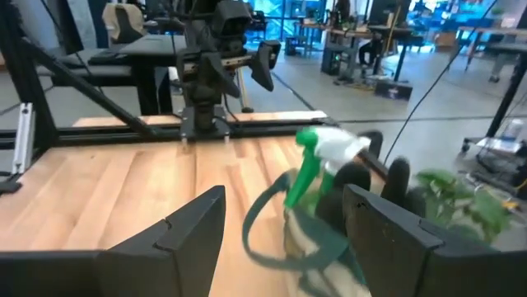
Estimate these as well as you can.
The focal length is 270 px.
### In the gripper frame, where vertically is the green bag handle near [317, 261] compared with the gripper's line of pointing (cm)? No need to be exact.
Down by 10 cm

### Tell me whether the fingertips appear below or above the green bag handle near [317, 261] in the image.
Above

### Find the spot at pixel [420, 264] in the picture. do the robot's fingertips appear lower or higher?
Higher

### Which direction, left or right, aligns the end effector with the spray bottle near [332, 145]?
Right

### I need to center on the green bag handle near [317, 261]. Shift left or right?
Right

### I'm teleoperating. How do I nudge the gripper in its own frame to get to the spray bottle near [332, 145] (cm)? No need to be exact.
Right by 5 cm, down by 2 cm, forward by 12 cm

